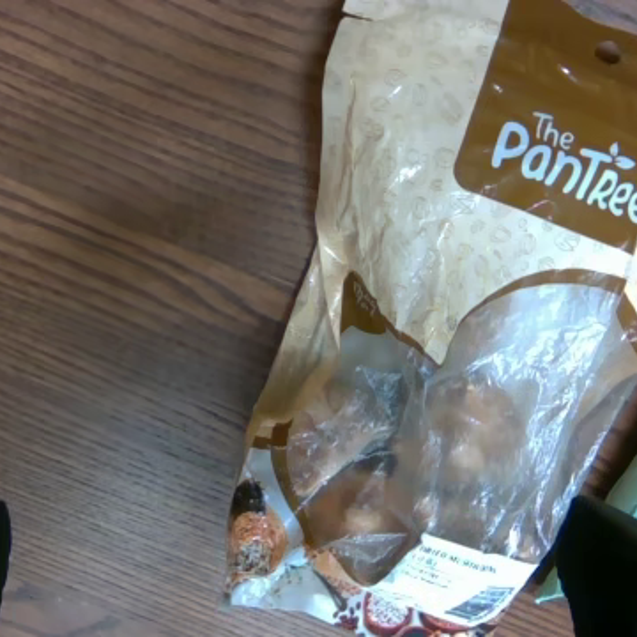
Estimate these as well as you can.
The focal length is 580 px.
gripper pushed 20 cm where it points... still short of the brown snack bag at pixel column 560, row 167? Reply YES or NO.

NO.

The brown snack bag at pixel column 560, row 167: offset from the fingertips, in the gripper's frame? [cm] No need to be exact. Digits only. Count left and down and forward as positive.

(-8, -4, 9)

